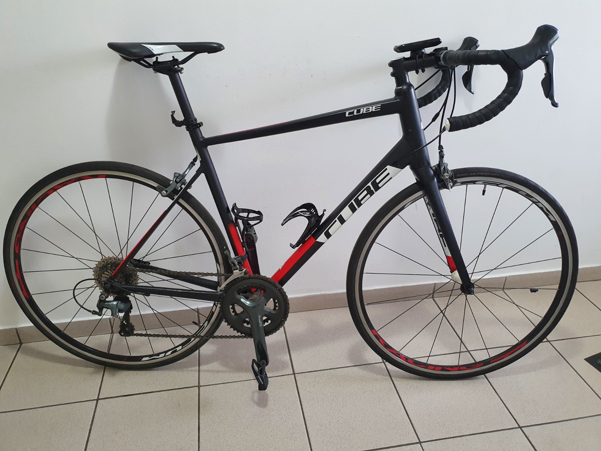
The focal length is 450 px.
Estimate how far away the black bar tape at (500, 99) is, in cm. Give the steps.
Endpoints: (442, 64), (516, 64)
True size ≈ 16.6 cm
Size in pixels = 516 − 442 = 74 px
Distance from the camera = focal length × true size ÷ size in pixels = 450 × 16.6 ÷ 74 = 100.9 cm
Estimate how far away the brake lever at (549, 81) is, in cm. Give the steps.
Endpoints: (550, 48), (556, 107)
True size ≈ 12.1 cm
Size in pixels = √((556 − 550)² + (107 − 48)²) = 59 px
Distance from the camera = focal length × true size ÷ size in pixels = 450 × 12.1 ÷ 59 = 92.3 cm
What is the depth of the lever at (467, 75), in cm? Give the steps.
Endpoints: (472, 36), (466, 89)
True size ≈ 15.4 cm
Size in pixels = √((472 − 466)² + (89 − 36)²) = 53 px
Distance from the camera = focal length × true size ÷ size in pixels = 450 × 15.4 ÷ 53 = 130.8 cm
